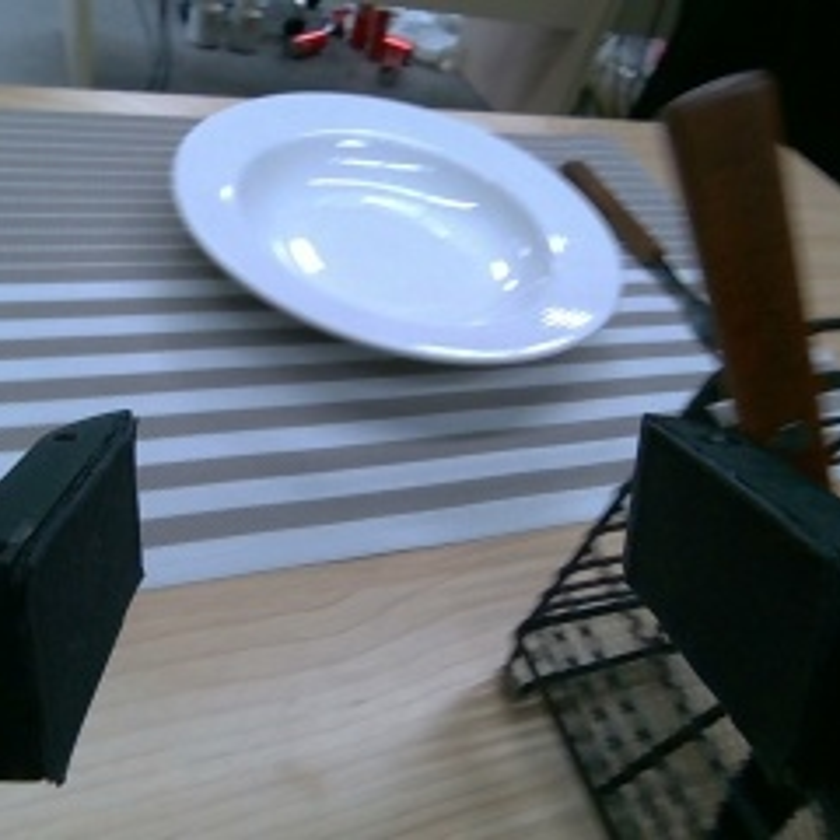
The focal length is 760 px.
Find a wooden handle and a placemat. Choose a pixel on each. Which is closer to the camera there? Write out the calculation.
Wooden handle: pixel (722, 117), depth: about 11.8 cm
Placemat: pixel (330, 449), depth: about 28.8 cm
Depths: 11.8 < 28.8
Answer: wooden handle
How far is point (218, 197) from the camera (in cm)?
33.3
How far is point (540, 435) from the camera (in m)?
0.317
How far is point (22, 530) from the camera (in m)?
0.071
